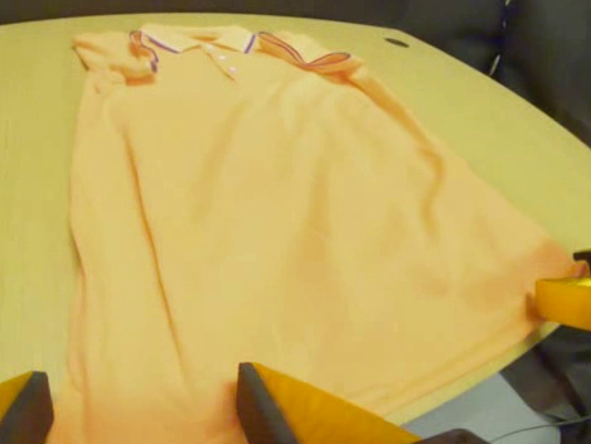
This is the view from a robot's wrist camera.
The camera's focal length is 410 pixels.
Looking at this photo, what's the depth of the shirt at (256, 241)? 240 mm
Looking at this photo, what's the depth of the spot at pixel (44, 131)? 279 mm
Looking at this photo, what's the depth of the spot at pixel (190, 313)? 188 mm
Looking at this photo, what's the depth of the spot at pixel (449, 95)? 575 mm
